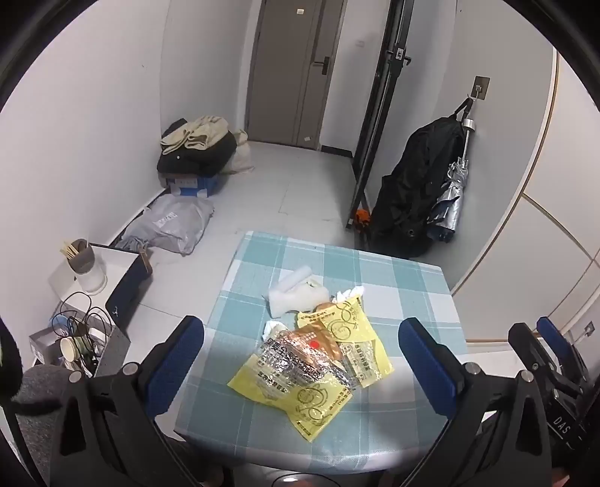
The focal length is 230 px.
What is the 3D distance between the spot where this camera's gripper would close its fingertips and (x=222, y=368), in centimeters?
15.1

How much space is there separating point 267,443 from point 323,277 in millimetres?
241

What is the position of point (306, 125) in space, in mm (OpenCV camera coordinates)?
(64, -1196, 1889)

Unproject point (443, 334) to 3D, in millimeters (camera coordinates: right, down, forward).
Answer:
(223, 123, 290)

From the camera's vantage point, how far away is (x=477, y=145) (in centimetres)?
35.3

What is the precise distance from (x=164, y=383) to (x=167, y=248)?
87.5cm

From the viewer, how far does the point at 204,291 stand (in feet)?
2.329

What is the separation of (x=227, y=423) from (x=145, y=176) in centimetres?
107.9

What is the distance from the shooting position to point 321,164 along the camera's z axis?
173.7 centimetres

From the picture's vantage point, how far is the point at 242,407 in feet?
0.631

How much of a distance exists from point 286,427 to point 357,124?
2.170m

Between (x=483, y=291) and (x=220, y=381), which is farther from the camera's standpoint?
(x=483, y=291)

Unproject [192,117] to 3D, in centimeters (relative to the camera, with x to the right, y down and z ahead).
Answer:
(-65.7, -84.8, 112.6)

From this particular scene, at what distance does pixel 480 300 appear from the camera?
1.447 feet

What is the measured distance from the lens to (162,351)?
69 millimetres

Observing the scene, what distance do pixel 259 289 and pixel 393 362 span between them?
0.204 meters

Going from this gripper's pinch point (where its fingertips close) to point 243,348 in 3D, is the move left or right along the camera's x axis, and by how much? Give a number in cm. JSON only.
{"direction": "left", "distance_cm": 6.3}

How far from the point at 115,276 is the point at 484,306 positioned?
107.6 centimetres

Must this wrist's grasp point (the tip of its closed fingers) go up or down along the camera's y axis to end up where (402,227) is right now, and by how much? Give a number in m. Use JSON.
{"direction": "up", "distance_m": 0.099}

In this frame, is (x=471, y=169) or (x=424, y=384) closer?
(x=424, y=384)

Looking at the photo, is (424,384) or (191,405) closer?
(424,384)

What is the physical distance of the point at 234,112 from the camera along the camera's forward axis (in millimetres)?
1751

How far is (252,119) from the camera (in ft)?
6.201

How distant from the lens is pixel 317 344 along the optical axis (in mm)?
230

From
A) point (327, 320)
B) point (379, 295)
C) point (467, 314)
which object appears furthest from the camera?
point (467, 314)

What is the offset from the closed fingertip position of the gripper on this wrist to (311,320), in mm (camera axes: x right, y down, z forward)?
(14, 41, 129)

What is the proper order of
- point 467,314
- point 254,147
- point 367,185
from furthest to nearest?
point 254,147 → point 367,185 → point 467,314
